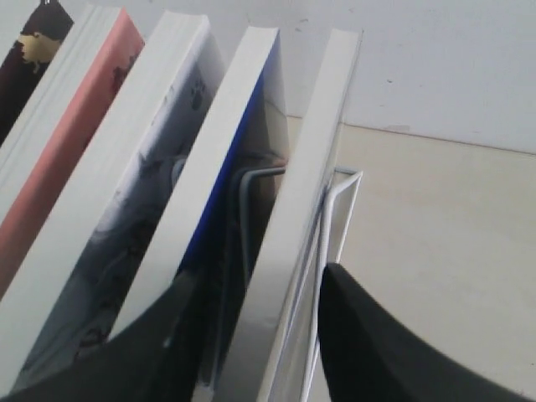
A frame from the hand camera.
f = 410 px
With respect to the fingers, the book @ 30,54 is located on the left.
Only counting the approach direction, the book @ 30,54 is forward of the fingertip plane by 10.1 centimetres.
